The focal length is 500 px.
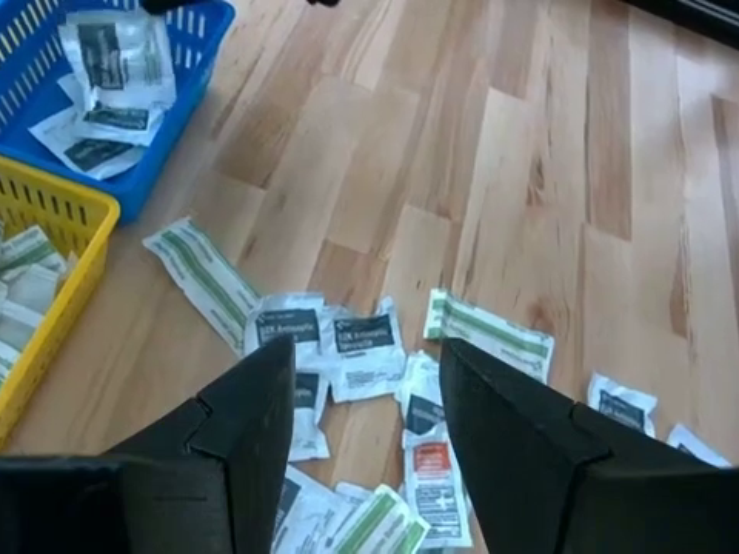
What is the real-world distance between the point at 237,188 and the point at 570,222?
9.52 inches

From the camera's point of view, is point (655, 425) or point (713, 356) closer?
point (655, 425)

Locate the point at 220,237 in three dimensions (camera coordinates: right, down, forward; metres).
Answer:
(-0.089, -0.023, 0.292)

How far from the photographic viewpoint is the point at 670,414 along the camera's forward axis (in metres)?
0.334

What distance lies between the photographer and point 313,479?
249mm

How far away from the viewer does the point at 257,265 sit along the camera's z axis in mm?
292

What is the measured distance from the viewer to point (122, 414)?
0.776ft

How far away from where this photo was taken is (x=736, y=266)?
412mm

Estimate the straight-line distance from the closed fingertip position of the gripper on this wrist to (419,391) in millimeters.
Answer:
182

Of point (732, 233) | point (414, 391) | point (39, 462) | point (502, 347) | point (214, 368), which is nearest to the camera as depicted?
point (39, 462)

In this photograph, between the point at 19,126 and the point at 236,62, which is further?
the point at 236,62

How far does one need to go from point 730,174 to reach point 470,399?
1.598 feet

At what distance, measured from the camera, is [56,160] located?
27.5 cm

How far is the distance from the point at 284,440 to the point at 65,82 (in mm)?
314

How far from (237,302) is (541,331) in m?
0.194

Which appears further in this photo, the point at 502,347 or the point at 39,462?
the point at 502,347

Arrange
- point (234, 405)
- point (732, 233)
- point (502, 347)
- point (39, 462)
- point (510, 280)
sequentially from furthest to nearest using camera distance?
point (732, 233) > point (510, 280) > point (502, 347) > point (234, 405) > point (39, 462)

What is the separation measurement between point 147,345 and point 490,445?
0.218m

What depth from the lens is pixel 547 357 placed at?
1.060 feet

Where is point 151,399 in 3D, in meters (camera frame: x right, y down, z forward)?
(-0.111, 0.062, 0.244)

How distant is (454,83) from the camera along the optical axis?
41.0 cm

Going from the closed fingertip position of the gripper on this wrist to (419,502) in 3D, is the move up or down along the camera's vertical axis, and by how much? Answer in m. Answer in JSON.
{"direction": "down", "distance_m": 0.097}

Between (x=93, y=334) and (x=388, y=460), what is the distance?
16.9 cm

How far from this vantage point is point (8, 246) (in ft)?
0.769

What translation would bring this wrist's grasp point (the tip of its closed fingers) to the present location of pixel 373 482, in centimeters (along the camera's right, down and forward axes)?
(0.1, 8.7, 15.0)

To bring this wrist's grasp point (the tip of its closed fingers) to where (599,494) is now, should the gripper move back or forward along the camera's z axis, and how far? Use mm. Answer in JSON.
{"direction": "back", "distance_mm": 53}

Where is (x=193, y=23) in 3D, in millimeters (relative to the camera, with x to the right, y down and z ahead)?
(-111, -160, 305)
